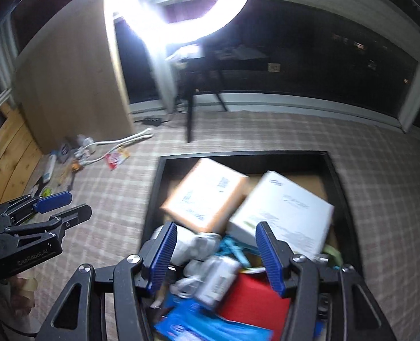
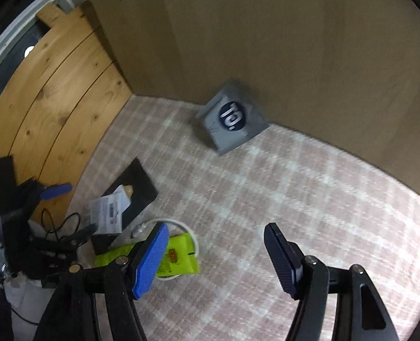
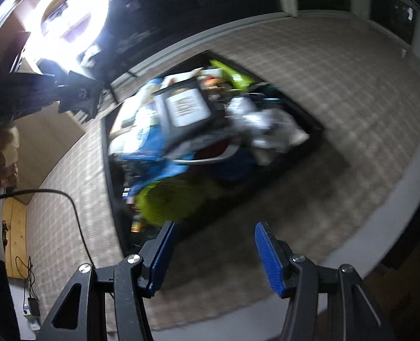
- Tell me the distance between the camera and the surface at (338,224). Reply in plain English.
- Roughly 0.177 m from the viewpoint.
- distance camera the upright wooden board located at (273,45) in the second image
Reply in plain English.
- Estimated at 0.125 m.
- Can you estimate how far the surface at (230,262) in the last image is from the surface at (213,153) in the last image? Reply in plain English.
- Straight line: 0.135 m.
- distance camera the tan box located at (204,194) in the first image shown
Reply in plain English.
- Roughly 0.249 m from the viewpoint.
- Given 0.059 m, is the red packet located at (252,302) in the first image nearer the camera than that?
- no
